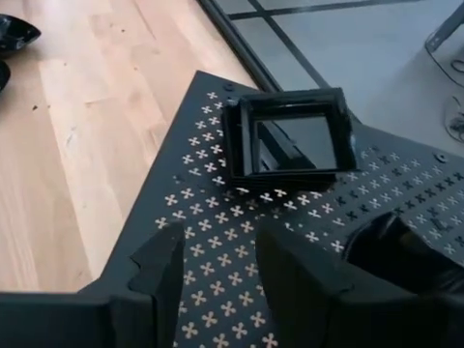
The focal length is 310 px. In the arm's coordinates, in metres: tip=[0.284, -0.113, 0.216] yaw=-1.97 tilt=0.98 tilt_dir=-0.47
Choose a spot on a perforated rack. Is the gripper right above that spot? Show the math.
Perforated rack: pixel (205, 243)
Where the gripper would land: (193, 286)
Error right in the image ≈ 0.006 m
Error up in the image ≈ 0.023 m
Image right, in the arm's axes = (cos(yaw), sin(yaw)) = (cos(-1.97), sin(-1.97)) = (-0.389, -0.921)
Image up, in the arm's axes = (-sin(yaw), cos(yaw)) = (0.921, -0.389)
Move = error right × image right + error up × image up = 0.006 × (-0.389, -0.921) + 0.023 × (0.921, -0.389) = (0.019, -0.014) m
Goal = tip + move = (0.284, -0.113) + (0.019, -0.014) = (0.303, -0.127) m
Length of the move = √(0.019² + (-0.014)²) = 0.024 m
Lined up (within 0.02 m)? 0.024 ≥ 0.02, so no
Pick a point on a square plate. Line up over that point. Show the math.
Square plate: pixel (292, 140)
Where the gripper would land: (193, 286)
Error right in the image ≈ 0.056 m
Error up in the image ≈ 0.078 m
Image right, in the arm's axes = (cos(yaw), sin(yaw)) = (cos(-1.97), sin(-1.97)) = (-0.389, -0.921)
Image up, in the arm's axes = (-sin(yaw), cos(yaw)) = (0.921, -0.389)
Move = error right × image right + error up × image up = 0.056 × (-0.389, -0.921) + 0.078 × (0.921, -0.389) = (0.050, -0.082) m
Goal = tip + move = (0.284, -0.113) + (0.050, -0.082) = (0.334, -0.195) m
Length of the move = √(0.050² + (-0.082)²) = 0.096 m
Already lined up (within 0.02 m)? 0.096 ≥ 0.02, so no
